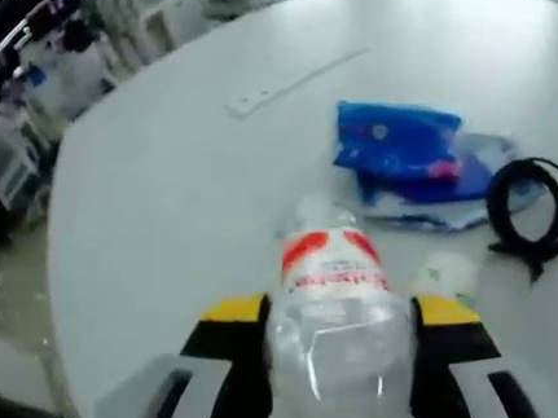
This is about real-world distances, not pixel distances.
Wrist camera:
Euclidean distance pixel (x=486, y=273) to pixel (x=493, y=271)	0.9 centimeters
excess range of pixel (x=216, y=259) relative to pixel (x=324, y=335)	20.5 centimeters
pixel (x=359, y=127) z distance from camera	25.0 centimeters
